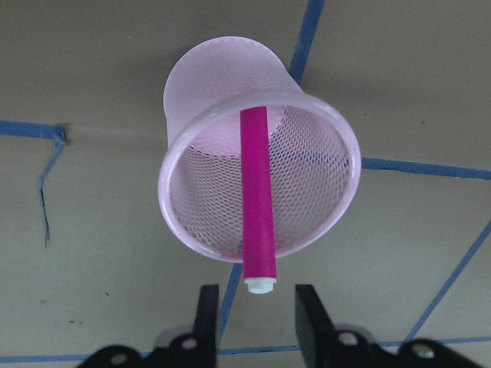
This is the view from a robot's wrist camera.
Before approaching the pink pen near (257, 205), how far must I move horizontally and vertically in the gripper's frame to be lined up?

The gripper should go 0.1 inches to the right and 1.5 inches up.

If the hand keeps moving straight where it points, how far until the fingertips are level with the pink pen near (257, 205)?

I'd say 1.0 inches.

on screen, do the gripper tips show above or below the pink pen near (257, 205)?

In the camera image, the gripper tips are below the pink pen near (257, 205).

